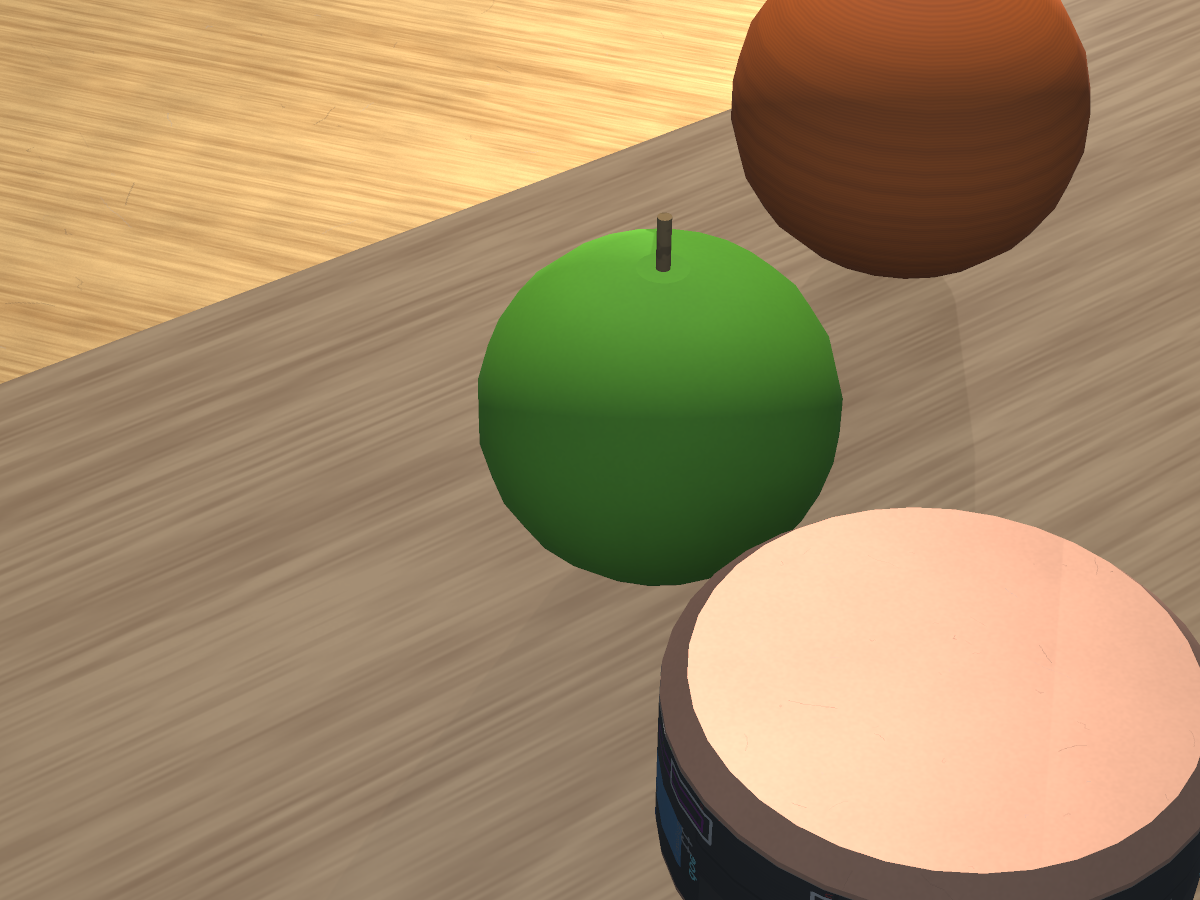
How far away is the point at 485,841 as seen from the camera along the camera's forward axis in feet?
1.18

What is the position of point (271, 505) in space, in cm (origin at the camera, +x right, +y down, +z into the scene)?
(-6.1, 1.0, 42.2)

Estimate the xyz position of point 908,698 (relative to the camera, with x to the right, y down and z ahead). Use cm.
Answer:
(4.5, 3.7, 33.4)

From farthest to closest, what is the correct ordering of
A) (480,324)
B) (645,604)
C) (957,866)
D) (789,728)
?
(480,324) > (645,604) > (789,728) > (957,866)

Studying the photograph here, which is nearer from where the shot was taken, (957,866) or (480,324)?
(957,866)

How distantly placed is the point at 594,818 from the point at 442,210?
0.79 m

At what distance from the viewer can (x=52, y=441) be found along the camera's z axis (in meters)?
0.44

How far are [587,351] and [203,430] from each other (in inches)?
4.02

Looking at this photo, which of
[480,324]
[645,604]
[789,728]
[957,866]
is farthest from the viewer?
[480,324]

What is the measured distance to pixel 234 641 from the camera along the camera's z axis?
39.3 cm

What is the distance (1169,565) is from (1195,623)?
1.5 centimetres

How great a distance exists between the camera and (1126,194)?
50.8cm

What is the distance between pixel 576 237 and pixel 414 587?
0.12 m

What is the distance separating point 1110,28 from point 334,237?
596mm

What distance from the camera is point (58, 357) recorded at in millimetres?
1028

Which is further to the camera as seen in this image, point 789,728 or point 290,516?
point 290,516

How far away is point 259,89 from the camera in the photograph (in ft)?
3.99

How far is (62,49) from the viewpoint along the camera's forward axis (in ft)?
4.10

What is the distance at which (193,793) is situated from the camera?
366 millimetres

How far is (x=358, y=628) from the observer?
0.40 meters

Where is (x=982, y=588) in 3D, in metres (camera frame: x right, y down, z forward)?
(0.060, 0.022, 0.353)

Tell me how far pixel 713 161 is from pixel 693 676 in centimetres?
20.6

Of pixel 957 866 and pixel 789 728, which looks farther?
pixel 789 728
